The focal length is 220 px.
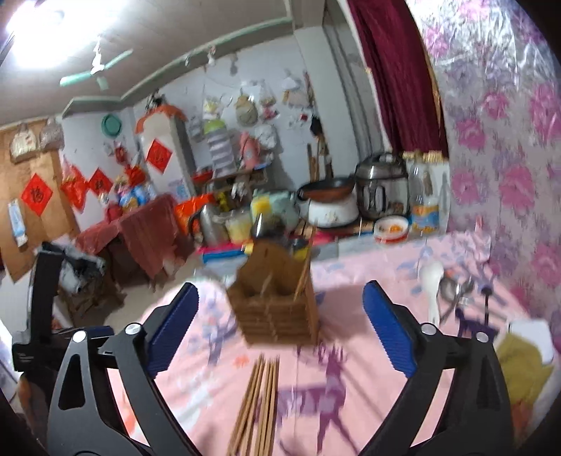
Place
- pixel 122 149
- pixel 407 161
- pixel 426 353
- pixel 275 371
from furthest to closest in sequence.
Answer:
1. pixel 122 149
2. pixel 407 161
3. pixel 275 371
4. pixel 426 353

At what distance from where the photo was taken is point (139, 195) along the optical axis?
166.7 centimetres

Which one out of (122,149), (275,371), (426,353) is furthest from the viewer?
(122,149)

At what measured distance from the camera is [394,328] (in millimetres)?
74

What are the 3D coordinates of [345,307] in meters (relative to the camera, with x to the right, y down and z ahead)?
(0.139, 0.178, 0.426)

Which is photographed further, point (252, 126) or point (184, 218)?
point (252, 126)

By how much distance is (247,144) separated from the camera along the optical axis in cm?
201.0

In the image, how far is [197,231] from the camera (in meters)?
1.143

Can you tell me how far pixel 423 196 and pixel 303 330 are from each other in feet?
1.880

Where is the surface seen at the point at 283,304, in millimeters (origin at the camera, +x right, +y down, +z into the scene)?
(5, 131, 336)

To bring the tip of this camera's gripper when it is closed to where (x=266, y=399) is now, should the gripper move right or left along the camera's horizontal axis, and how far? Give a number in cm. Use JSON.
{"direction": "left", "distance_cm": 2.3}

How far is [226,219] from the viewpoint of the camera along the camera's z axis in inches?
40.63

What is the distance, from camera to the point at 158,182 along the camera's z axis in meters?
2.330

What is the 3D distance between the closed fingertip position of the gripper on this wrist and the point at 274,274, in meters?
0.268

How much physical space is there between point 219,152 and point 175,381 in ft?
6.942

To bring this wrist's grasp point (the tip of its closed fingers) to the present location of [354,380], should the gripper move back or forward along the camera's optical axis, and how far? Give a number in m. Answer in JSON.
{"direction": "forward", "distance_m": 0.120}

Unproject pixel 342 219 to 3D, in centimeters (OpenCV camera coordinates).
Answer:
(25.0, -2.2, 85.9)

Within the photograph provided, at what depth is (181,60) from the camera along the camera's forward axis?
1690 millimetres

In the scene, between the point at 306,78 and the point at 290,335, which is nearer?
the point at 290,335

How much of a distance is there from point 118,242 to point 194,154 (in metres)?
1.501

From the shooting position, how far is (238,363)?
34.0 centimetres

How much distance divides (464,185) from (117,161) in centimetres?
338.1

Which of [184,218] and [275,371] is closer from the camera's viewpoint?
[275,371]

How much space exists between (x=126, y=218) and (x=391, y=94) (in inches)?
76.36

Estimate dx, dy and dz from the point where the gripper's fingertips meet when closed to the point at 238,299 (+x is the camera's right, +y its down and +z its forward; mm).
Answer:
(-75, 96, 234)

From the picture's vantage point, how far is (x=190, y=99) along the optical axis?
7.272ft

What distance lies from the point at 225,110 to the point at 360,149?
62.51 inches
